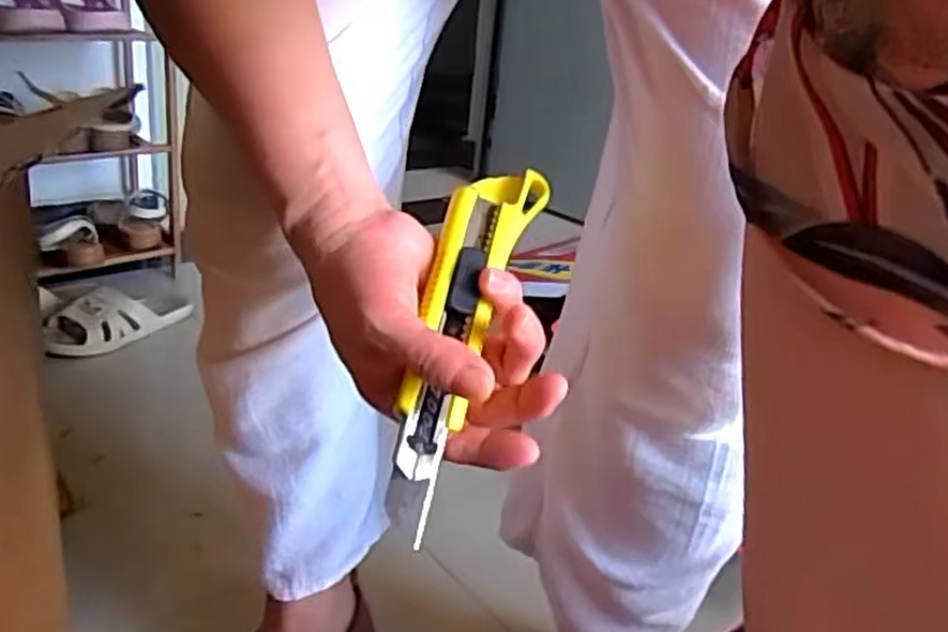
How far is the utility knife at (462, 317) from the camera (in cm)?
34.8
